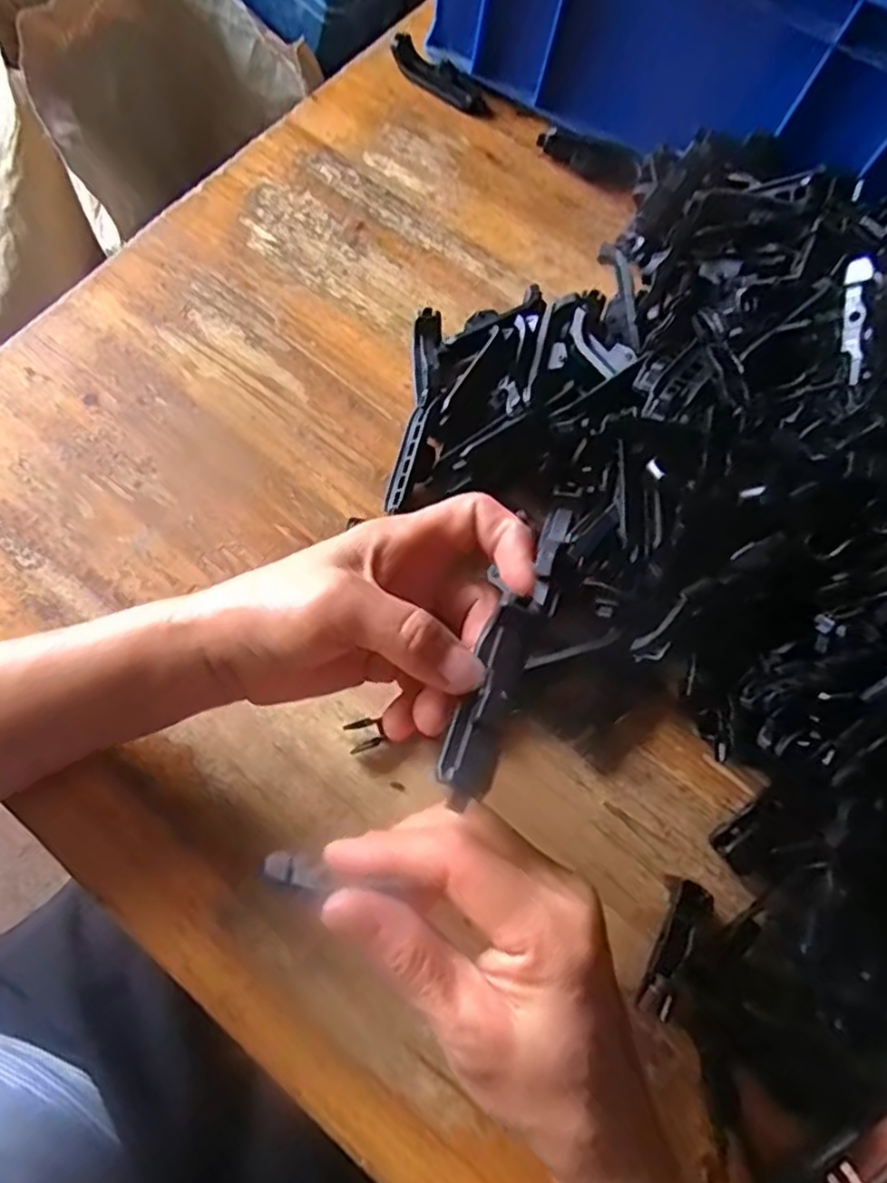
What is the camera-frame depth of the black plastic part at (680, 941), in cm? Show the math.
Opposite edges: (697, 883), (656, 1018)
Real size parallel to the image plane ~ 6.0 cm
Size in pixels = sqrt((697 - 656)**2 + (1018 - 883)**2) = 141 px
Focal length ~ 670 px
Distance = focal length * real size / size in pixels = 670 * 6.0 / 141 = 28.5 cm
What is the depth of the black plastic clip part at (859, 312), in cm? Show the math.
Opposite edges: (866, 256), (849, 385)
Real size parallel to the image plane ~ 5.3 cm
Size in pixels = sqrt((866 - 849)**2 + (385 - 256)**2) = 130 px
Distance = focal length * real size / size in pixels = 670 * 5.3 / 130 = 27.3 cm
